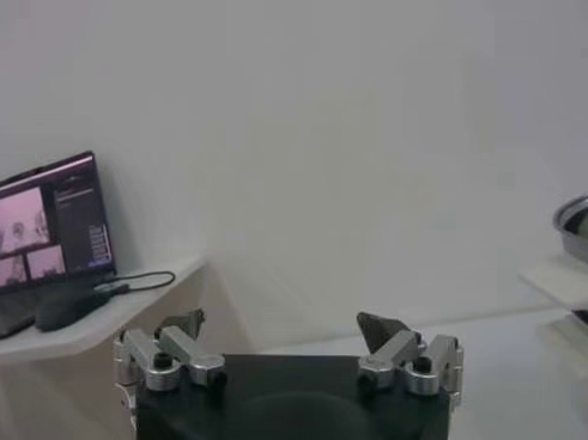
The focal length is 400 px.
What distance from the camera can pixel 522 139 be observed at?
2.044ft

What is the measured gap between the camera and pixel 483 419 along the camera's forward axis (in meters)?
0.459

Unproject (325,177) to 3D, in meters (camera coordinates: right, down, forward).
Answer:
(0.053, -0.074, 0.695)

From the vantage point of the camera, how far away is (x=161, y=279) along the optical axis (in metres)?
0.632

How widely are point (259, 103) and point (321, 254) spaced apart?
0.292 metres

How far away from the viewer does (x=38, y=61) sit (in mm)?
780

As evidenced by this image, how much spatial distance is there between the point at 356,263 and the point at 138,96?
20.55 inches

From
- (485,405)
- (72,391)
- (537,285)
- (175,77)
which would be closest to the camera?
(537,285)

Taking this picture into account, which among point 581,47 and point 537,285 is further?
point 581,47

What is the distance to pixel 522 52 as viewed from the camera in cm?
60.6

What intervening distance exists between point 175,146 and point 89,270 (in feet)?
1.026

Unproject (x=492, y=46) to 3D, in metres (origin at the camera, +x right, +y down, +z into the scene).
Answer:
(0.299, -0.262, 0.612)

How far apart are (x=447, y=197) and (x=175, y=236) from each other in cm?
50.3

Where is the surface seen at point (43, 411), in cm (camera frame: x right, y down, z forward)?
(-64.2, 49.3, 95.6)

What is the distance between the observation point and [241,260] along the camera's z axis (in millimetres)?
751

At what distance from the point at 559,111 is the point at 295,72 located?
0.409 m

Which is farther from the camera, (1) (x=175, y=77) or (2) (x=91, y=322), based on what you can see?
(1) (x=175, y=77)

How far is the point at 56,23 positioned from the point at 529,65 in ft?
2.817

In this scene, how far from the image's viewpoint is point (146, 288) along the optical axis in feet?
1.948

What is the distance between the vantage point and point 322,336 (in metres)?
0.738

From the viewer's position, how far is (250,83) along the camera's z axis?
0.698m

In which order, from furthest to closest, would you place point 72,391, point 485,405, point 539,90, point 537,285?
point 72,391 > point 539,90 > point 485,405 > point 537,285

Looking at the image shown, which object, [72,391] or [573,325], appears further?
[72,391]
